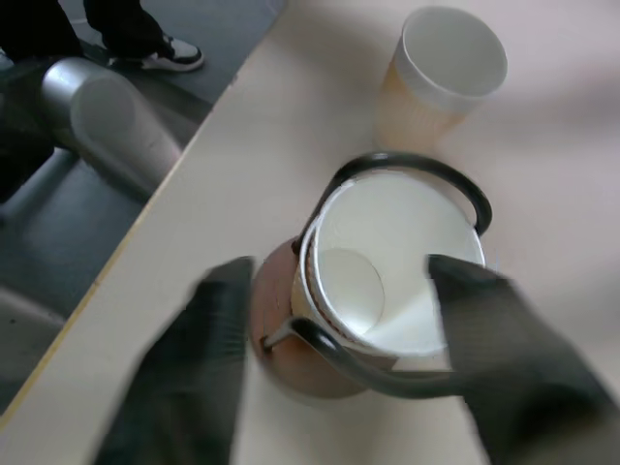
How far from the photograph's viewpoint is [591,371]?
66mm

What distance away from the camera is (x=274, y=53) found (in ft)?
1.031

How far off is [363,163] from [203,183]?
0.144 m

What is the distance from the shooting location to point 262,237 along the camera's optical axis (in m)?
0.258

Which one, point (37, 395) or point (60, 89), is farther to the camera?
point (60, 89)

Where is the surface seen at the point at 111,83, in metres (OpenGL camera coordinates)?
(-0.193, 0.146, -0.377)

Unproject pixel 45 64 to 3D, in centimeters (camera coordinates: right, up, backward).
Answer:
(-24.6, 15.6, -35.5)

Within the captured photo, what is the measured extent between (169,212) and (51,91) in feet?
0.684

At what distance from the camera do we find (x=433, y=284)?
3.85 inches

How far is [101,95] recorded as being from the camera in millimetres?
369

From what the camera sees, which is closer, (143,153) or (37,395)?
(37,395)

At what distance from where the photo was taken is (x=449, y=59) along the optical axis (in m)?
0.262

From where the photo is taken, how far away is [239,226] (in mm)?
258

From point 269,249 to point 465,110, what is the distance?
0.500 ft

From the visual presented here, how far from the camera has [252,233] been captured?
25.8 cm

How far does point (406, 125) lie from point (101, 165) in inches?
12.68

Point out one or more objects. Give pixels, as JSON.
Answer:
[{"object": "grey floor", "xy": [59, 242]}]

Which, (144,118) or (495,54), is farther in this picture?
(144,118)
